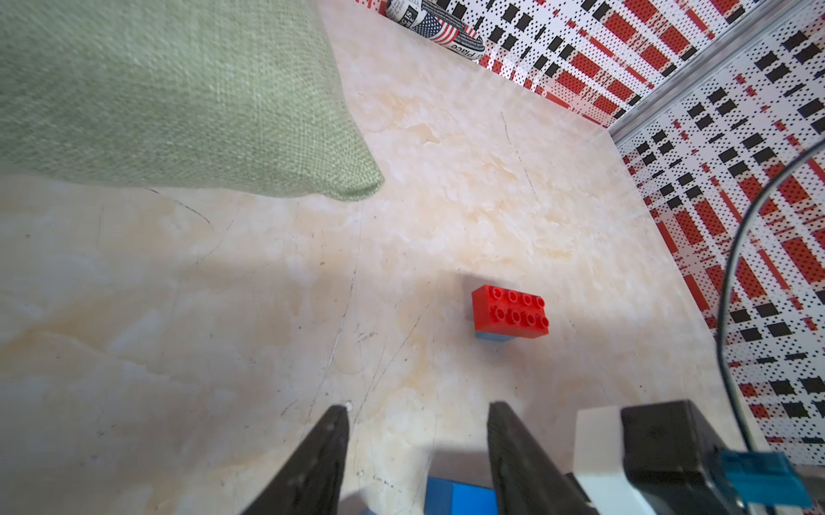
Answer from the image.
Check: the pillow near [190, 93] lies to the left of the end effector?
yes
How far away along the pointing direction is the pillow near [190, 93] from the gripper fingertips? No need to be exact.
5 cm.
